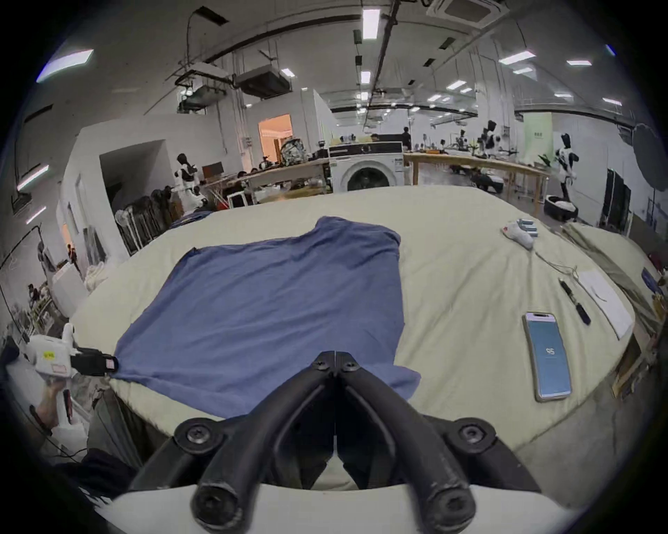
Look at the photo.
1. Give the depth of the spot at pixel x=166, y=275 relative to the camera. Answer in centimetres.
48.5 centimeters
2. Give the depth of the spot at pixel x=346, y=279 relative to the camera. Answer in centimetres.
38.2 centimeters
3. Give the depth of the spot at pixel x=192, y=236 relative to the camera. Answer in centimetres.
77.0 centimeters
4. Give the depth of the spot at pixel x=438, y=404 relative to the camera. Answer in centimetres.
16.5 centimeters
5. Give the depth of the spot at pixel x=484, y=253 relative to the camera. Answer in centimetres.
37.9 centimeters
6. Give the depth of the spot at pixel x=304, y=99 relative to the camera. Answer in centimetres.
463.0 centimeters
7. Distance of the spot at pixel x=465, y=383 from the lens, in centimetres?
17.5 centimeters
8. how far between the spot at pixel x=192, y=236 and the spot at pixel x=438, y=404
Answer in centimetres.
103.2 centimeters
